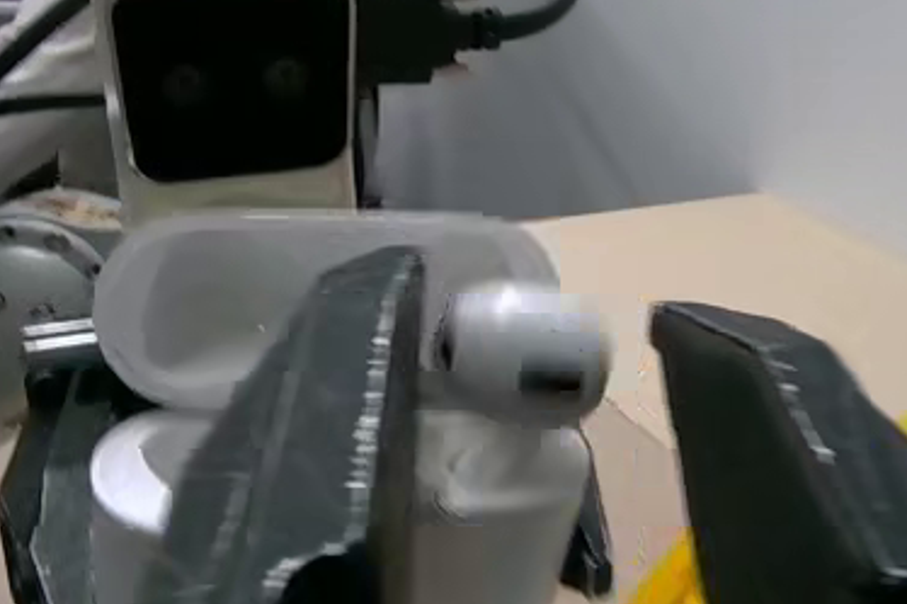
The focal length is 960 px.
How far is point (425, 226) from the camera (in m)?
0.147
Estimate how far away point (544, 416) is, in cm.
10.0
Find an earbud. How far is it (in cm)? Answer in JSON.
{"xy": [522, 350], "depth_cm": 9.7}
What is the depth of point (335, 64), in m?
0.170
